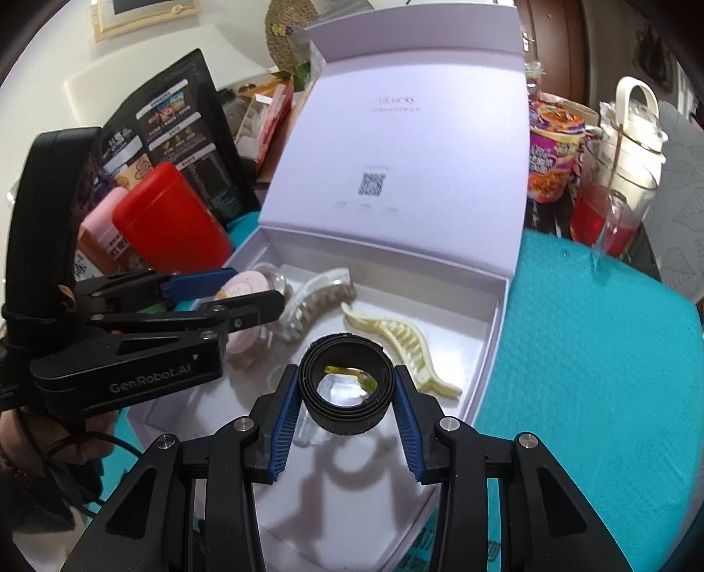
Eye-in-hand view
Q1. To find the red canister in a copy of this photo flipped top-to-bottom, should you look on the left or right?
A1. left

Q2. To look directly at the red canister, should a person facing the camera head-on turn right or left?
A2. right

